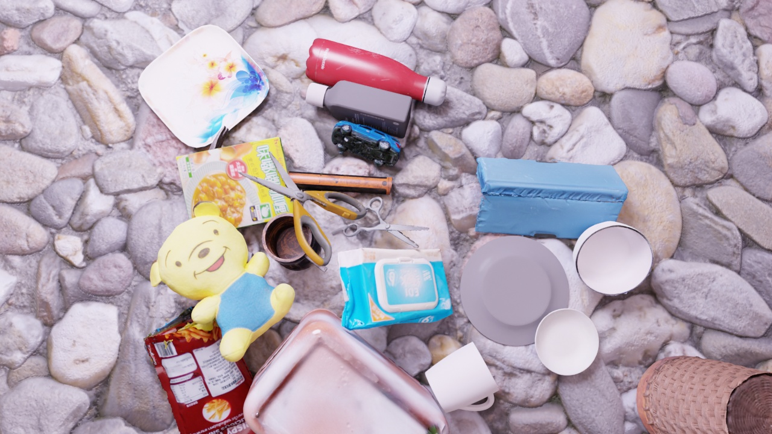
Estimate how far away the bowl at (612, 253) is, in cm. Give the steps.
Edges: (572, 257), (653, 257)
Actual size ≈ 12.7 cm
Size in pixels = 653 - 572 = 81 px
Focal length ≈ 550 px
Distance = focal length × actual size / size in pixels = 550 × 12.7 / 81 = 86.2 cm
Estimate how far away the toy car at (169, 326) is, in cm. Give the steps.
Edges: (145, 347), (193, 306)
Actual size ≈ 9.9 cm
Size in pixels = √((193 - 145)² + (347 - 306)²) = 63 px
Distance = focal length × actual size / size in pixels = 550 × 9.9 / 63 = 86.4 cm
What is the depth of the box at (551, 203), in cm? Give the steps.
Edges: (480, 187), (627, 197)
Actual size ≈ 24.5 cm
Size in pixels = √((627 - 480)² + (197 - 187)²) = 147 px
Distance = focal length × actual size / size in pixels = 550 × 24.5 / 147 = 91.7 cm
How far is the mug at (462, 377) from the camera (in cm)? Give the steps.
Edges: (452, 352), (484, 410)
Actual size ≈ 10.2 cm
Size in pixels = √((484 - 452)² + (410 - 352)²) = 66 px
Distance = focal length × actual size / size in pixels = 550 × 10.2 / 66 = 85.0 cm
